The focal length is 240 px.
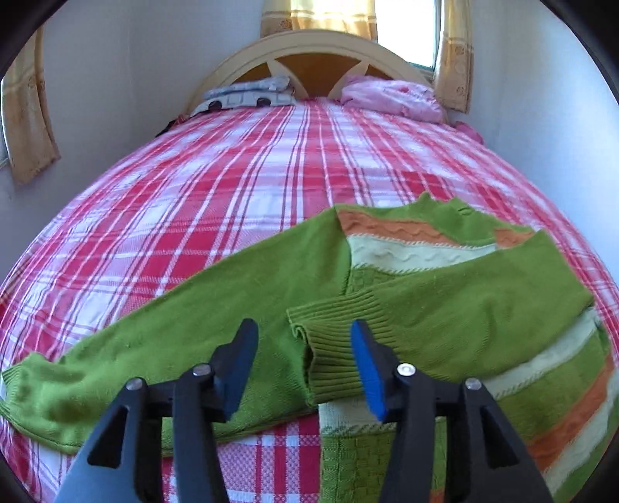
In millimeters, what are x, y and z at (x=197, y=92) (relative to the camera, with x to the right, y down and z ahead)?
(-741, -1202, 1205)

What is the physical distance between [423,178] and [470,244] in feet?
0.612

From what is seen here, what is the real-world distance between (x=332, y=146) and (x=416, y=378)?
48.6cm

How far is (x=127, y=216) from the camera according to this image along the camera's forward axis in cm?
27.5

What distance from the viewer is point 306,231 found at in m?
0.215

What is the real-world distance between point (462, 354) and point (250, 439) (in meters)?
0.140

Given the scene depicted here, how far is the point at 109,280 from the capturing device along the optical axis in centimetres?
18.7

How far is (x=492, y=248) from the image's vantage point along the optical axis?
201 mm

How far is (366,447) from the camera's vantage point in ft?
0.302

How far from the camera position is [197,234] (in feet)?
0.771

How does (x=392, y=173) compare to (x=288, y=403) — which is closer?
(x=288, y=403)

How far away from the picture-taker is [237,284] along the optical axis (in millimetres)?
170

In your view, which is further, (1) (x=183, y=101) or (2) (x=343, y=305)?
(1) (x=183, y=101)

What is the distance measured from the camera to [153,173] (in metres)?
0.389

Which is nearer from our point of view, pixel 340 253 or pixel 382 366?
pixel 382 366

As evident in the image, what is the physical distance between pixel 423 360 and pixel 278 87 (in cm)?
137.6

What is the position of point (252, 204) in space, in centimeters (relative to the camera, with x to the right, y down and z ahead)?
(-6.1, -7.3, 27.4)

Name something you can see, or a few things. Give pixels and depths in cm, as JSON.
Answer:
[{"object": "folded grey-patterned cloth", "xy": [258, 85], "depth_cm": 101.7}]
